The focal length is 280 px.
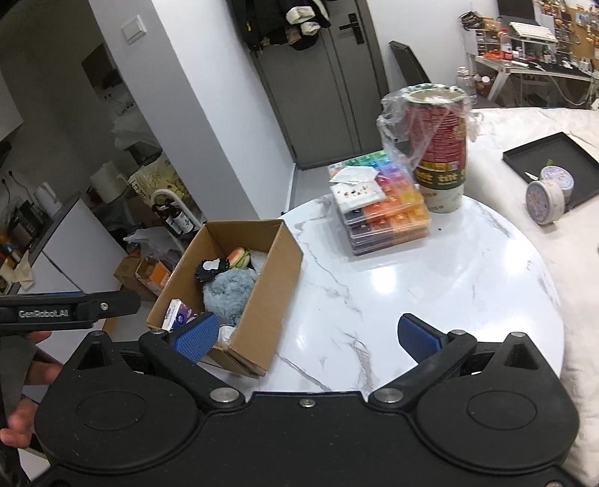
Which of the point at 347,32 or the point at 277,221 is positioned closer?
the point at 277,221

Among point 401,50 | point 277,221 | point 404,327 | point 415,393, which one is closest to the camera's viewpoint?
point 415,393

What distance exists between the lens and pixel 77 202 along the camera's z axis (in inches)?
53.20

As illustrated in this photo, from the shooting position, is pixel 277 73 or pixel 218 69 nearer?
pixel 218 69

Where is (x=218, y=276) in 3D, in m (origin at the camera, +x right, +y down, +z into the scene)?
(-0.132, 0.042, 0.400)

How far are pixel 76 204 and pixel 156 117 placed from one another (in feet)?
3.45

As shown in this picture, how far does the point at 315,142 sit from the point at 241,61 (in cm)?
83.1

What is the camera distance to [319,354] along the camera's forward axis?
347mm

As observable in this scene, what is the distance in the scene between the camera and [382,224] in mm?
417

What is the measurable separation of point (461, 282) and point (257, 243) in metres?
0.32

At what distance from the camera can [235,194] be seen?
1.16 metres

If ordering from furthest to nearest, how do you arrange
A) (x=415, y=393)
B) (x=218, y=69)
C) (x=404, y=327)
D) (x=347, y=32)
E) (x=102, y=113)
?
(x=102, y=113), (x=347, y=32), (x=218, y=69), (x=404, y=327), (x=415, y=393)

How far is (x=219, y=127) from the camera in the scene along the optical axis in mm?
988

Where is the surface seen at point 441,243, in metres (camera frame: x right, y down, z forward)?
(0.214, -0.007, 0.410)

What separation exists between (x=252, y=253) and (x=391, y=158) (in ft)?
0.90

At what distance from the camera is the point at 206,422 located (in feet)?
0.15

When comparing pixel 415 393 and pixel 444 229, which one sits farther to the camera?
pixel 444 229

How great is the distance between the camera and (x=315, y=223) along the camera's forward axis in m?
0.53

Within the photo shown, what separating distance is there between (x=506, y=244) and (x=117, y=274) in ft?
6.12

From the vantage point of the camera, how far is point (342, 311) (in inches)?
15.09

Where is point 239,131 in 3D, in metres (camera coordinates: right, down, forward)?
(-0.312, -0.535, 1.185)

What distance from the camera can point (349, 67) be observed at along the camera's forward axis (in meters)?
1.51

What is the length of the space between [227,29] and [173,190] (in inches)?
37.57
